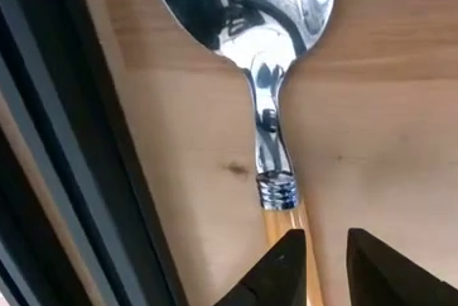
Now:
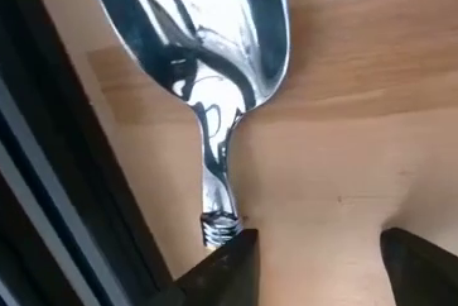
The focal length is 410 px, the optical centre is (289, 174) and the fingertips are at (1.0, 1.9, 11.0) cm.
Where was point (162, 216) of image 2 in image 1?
[157, 164]
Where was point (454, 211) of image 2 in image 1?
[446, 178]
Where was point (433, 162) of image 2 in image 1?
[432, 130]
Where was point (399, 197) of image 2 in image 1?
[396, 161]
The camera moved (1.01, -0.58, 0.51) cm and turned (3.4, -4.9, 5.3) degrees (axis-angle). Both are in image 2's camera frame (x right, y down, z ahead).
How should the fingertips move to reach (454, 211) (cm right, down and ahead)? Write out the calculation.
In image 1: (446, 178)
Lens distortion: small
Corrected for the turn = (446, 178) rotated by (-3.4, 4.9, -5.3) degrees = (489, 186)
Shift in x = 489 - 454 = 35 px
Pixels from centre = 489 - 289 = 200 px
Depth = (focal length × move right - pixels from centre × move ahead) / shift = (410 × 1.01 - 200 × 0.51) / 35 = (414.1 - 102) / 35 = 312.1 / 35 = 8.9 cm
Right of the camera = (x - centre x) × depth / focal length = (454 - 289) × 8.9 / 410 = 3.6 cm
Down from the camera = (y - centre y) × depth / focal length = (211 - 174) × 8.9 / 410 = 0.8 cm
From the fingertips = (right, down, depth) - fingertips = (3.6, 0.8, 8.9) - (1.0, 1.9, 11.0) = (2.6, -1.1, -2.1) cm
Between the fingers? maybe
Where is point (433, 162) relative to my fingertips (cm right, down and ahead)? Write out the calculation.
In image 1: (432, 130)
Lens distortion: small
Corrected for the turn = (432, 130) rotated by (-3.4, 4.9, -5.3) degrees = (468, 138)
Shift in x = 468 - 433 = 35 px
Pixels from centre = 468 - 289 = 179 px
Depth = (focal length × move right - pixels from centre × move ahead) / shift = (410 × 1.01 - 179 × 0.51) / 35 = (414.1 - 91.29) / 35 = 322.81 / 35 = 9.2 cm
Right of the camera = (x - centre x) × depth / focal length = (433 - 289) × 9.2 / 410 = 3.2 cm
Down from the camera = (y - centre y) × depth / focal length = (162 - 174) × 9.2 / 410 = -0.3 cm
From the fingertips = (right, down, depth) - fingertips = (3.2, -0.3, 9.2) - (1.0, 1.9, 11.0) = (2.2, -2.2, -1.8) cm
Between the fingers? no
